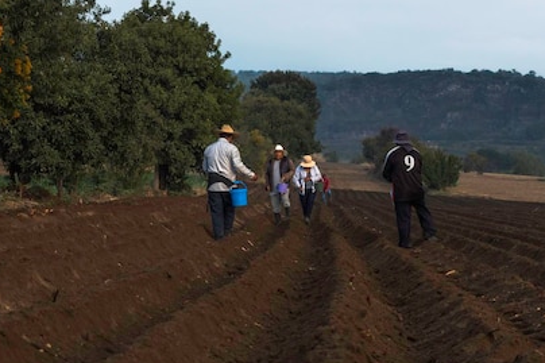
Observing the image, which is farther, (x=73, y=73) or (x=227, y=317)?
(x=73, y=73)

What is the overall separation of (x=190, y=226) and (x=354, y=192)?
48746 millimetres

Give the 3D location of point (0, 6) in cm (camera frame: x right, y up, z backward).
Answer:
(-616, 398, -2232)

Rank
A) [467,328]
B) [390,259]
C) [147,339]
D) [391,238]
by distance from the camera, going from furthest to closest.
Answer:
[391,238] > [390,259] > [467,328] > [147,339]

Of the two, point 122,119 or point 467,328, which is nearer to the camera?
point 467,328

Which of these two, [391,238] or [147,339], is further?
[391,238]

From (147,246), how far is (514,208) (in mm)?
33541

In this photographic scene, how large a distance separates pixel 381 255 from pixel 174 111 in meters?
23.5

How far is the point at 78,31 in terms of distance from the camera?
25.6 meters

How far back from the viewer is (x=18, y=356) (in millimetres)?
7425

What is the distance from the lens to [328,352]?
771 centimetres

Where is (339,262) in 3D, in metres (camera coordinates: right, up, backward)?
(1.04, -1.26, -15.33)

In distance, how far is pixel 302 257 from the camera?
17181 millimetres

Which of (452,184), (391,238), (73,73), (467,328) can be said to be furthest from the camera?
(452,184)

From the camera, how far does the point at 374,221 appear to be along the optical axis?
29.1m

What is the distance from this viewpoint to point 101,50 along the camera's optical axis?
3719cm

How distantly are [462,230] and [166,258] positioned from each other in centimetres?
1071

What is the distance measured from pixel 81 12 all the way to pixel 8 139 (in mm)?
4731

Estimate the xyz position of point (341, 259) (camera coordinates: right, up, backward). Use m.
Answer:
(1.11, -1.25, -15.77)

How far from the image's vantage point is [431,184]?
259 feet

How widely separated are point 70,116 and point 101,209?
674 cm

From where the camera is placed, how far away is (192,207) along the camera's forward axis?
30.5m

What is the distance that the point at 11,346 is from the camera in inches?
296
